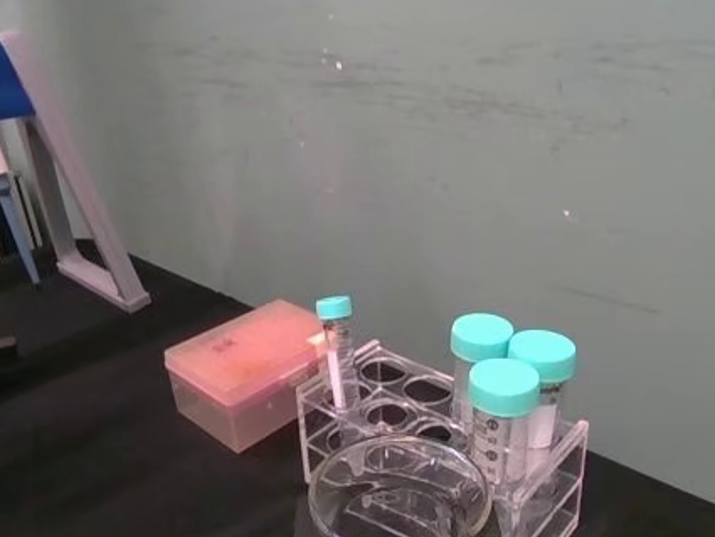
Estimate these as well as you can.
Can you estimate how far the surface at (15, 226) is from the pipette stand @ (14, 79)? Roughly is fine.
13 cm
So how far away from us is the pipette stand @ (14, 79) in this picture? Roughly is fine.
59 cm
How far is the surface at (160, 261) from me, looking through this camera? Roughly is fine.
137 cm
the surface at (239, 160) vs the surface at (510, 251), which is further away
The surface at (239, 160)
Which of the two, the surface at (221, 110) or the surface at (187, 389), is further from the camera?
The surface at (221, 110)
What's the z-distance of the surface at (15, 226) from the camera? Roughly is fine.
58 cm
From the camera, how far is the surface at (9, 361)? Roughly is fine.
43 cm
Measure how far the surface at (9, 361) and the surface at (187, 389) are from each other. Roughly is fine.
12 cm
